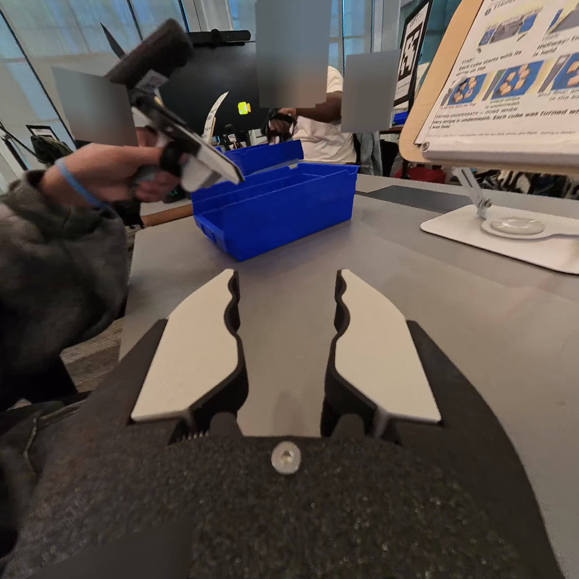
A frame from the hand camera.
Q1. Depth to the surface at (11,40), please. (Unit: cm)
A1. 320.4 cm

Q2. Depth to the surface at (384,280), please. (Unit: cm)
A2. 32.1 cm

Q3. Depth to the table at (407,282), please. (Unit: cm)
A3. 31.2 cm

